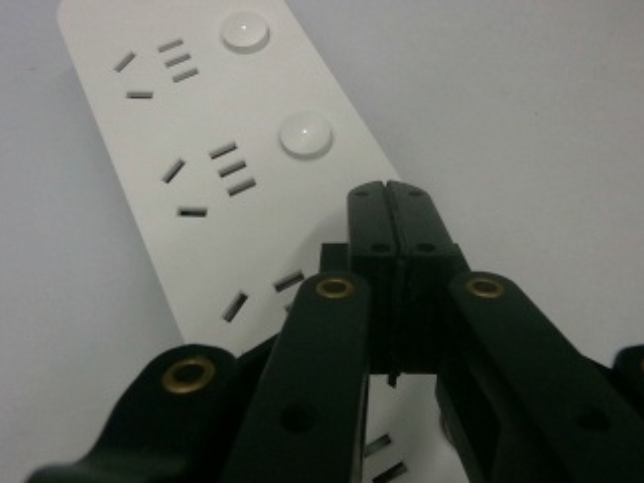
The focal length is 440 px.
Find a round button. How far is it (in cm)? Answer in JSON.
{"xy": [246, 27], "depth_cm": 13.5}
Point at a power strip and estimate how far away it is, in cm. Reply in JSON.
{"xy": [244, 147], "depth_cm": 12.2}
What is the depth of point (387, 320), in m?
0.083
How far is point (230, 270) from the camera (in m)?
0.109
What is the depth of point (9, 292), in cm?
13.8
